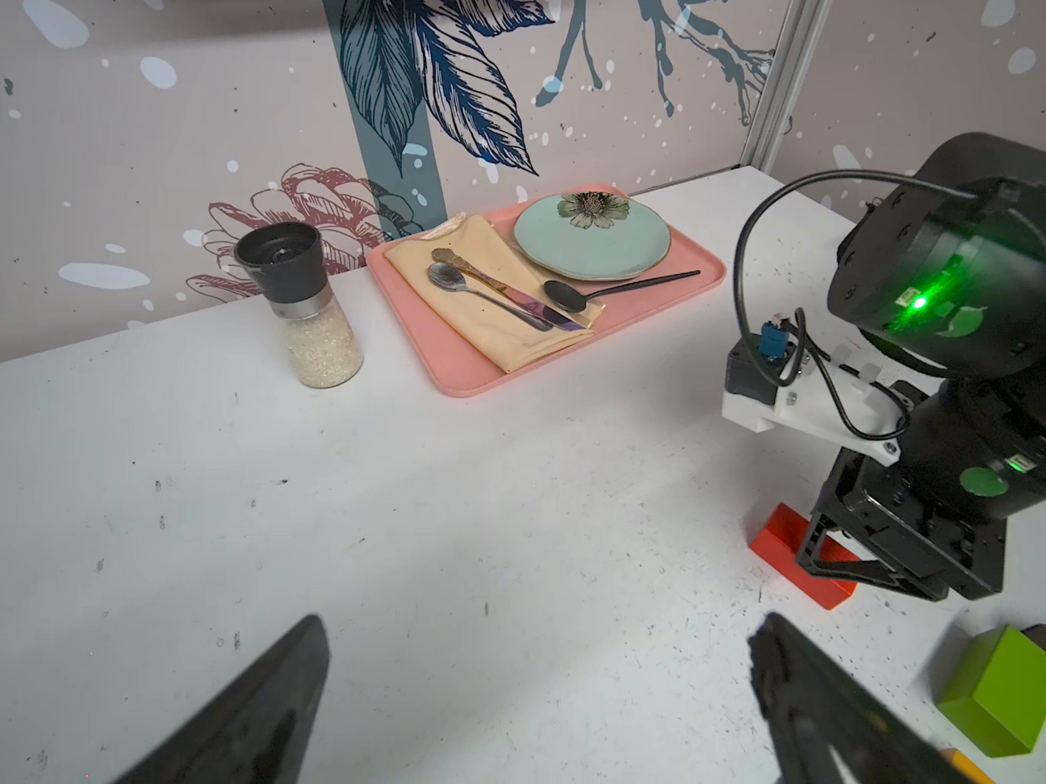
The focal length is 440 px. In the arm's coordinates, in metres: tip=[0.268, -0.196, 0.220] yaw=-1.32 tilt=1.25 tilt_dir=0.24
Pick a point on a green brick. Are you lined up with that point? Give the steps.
Green brick: at (1001, 692)
Going straight down, the gripper lands at: (528, 764)
Error right in the picture ≈ 0.264 m
Error up in the picture ≈ 0.025 m
Picture right, in the arm's axes = (cos(yaw), sin(yaw)) = (cos(-1.32), sin(-1.32)) = (0.248, -0.969)
Picture up, in the arm's axes = (-sin(yaw), cos(yaw)) = (0.969, 0.248)
Move = error right × picture right + error up × picture up = 0.264 × (0.248, -0.969) + 0.025 × (0.969, 0.248) = (0.090, -0.250) m
Goal = tip + move = (0.268, -0.196) + (0.090, -0.250) = (0.358, -0.446) m
Distance to move = √(0.090² + (-0.250)²) = 0.266 m
Lined up (within 0.02 m)? 0.266 ≥ 0.02, so no
